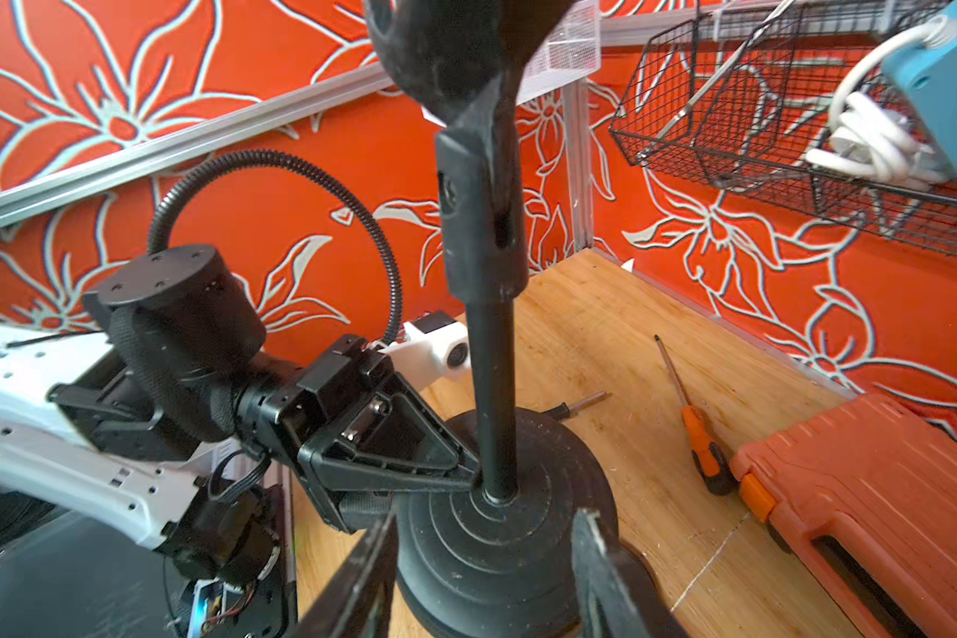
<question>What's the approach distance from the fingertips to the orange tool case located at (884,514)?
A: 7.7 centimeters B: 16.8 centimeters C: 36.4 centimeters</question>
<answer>B</answer>
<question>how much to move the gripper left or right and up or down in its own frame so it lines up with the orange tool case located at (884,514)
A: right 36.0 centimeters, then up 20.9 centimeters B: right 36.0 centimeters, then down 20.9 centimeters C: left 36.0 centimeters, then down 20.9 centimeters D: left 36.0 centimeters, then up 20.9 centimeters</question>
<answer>B</answer>
